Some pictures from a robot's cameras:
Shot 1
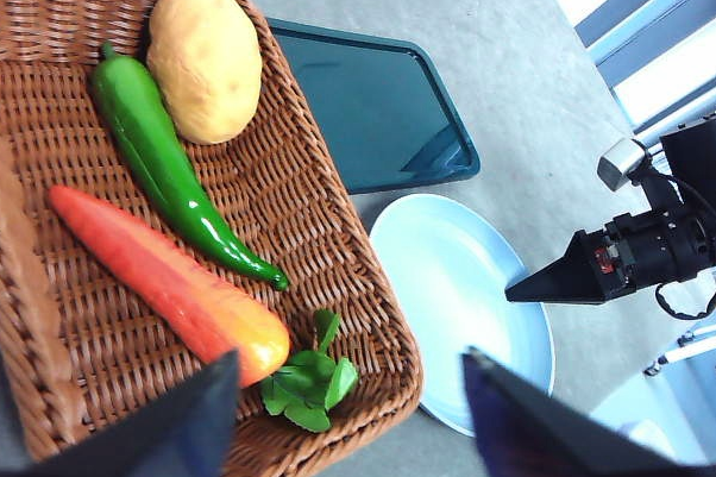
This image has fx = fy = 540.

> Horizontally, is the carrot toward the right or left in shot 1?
left
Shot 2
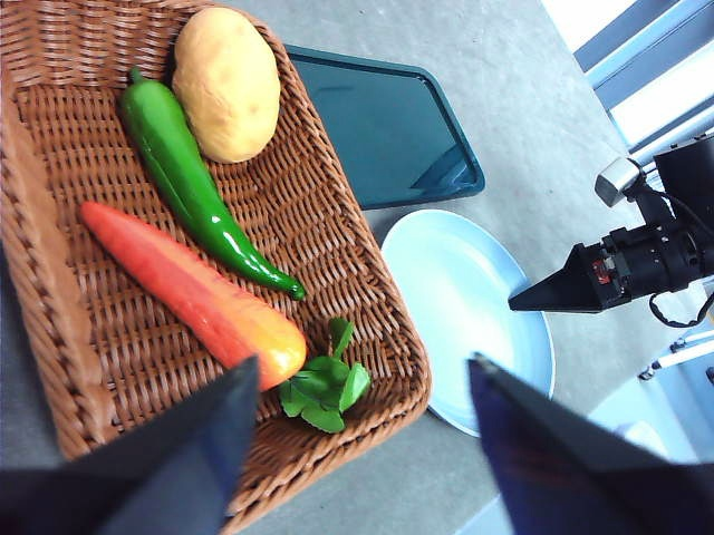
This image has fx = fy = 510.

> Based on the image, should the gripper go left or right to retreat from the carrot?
right
